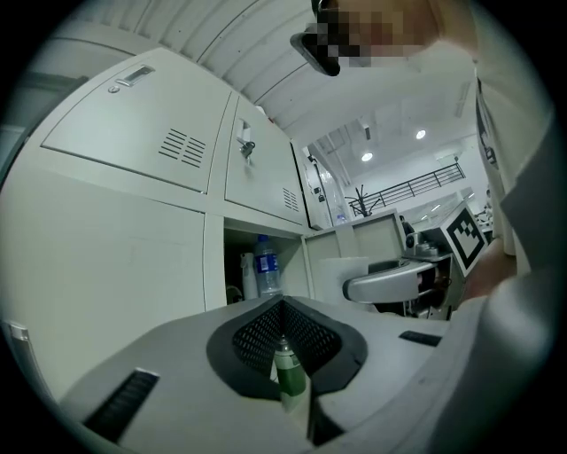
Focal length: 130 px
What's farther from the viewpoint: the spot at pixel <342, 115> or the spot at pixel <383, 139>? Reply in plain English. The spot at pixel <383, 139> is further away.
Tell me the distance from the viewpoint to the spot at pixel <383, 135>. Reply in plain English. Roughly 3.51 m.
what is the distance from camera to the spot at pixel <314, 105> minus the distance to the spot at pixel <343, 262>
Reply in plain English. About 1.03 m.
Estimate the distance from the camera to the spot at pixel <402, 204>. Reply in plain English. 4.37 m, roughly.
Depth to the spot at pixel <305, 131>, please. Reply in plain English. Around 1.36 m.
